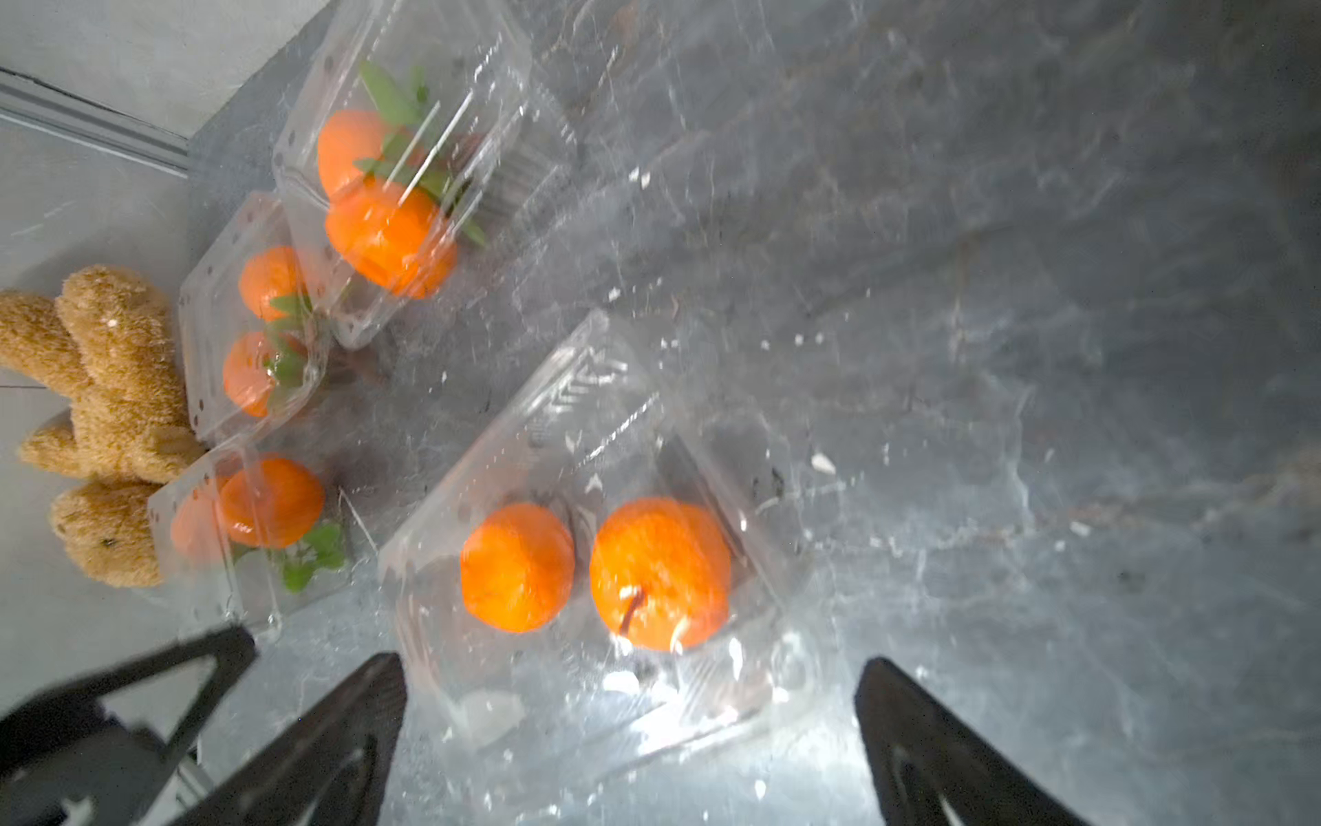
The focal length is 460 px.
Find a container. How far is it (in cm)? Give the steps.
Position in the image: (557, 703)
Edges: (466, 453), (679, 755)
Size in the image = sqrt((679 - 466)^2 + (755 - 453)^2) = 370 px
True size ≈ 18.9 cm
Depth = focal length * true size / size in the image = 460 * 18.9 / 370 = 23.5 cm
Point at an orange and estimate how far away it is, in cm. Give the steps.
Position in the image: (516, 569)
Edges: (461, 567), (574, 567)
Size in the image = 574 - 461 = 113 px
True size ≈ 5.5 cm
Depth = focal length * true size / size in the image = 460 * 5.5 / 113 = 22.4 cm
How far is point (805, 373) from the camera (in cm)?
18.3
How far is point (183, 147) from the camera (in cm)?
56.2
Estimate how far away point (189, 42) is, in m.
0.43
